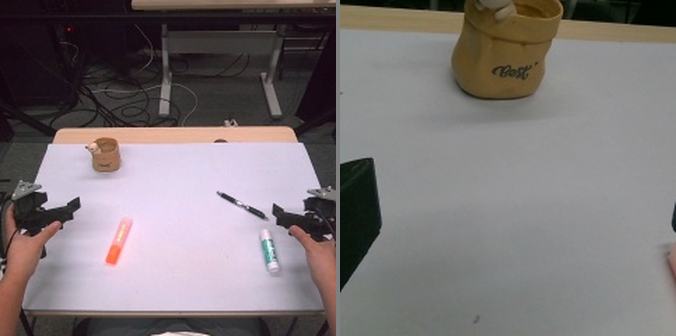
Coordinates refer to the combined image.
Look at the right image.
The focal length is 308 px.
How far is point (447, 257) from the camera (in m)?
0.178
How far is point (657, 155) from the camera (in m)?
0.274
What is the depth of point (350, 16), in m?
0.362
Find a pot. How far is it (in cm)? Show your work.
Location: (508, 45)
Opposite edges: (454, 48), (548, 48)
Apparent size = 548 - 454 = 94 px
True size ~ 7.9 cm
Distance from the camera = focal length * true size / apparent size = 308 * 7.9 / 94 = 25.9 cm
